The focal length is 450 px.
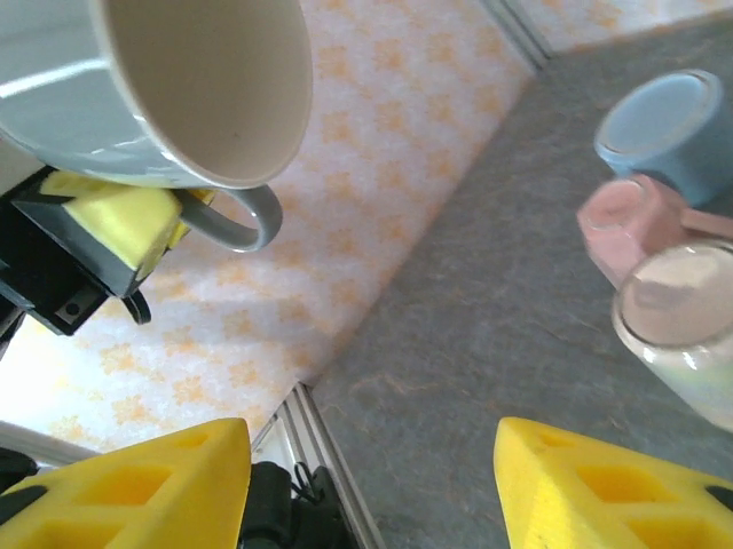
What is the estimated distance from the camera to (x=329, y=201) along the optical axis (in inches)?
29.39

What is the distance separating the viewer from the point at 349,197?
758mm

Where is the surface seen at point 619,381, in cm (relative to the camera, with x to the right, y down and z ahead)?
(21.3, 9.5, 38.1)

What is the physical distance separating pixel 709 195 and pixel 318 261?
544mm

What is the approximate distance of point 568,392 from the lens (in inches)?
16.14

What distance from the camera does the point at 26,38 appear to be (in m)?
0.10

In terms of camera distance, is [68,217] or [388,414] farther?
[388,414]

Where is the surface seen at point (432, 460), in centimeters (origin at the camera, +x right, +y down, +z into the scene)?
(6.7, 20.8, 49.0)

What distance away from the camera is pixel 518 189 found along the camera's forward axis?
0.63 meters

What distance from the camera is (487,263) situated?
1.964ft

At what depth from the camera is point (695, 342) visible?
9.52 inches

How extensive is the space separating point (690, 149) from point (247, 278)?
23.76 inches

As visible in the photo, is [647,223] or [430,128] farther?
[430,128]

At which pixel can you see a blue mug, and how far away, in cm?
(676, 120), 37.7 cm

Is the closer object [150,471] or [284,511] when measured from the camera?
[150,471]

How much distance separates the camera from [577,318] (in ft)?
1.46

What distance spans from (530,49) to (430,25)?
0.19m

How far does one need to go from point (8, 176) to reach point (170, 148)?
5.50 inches
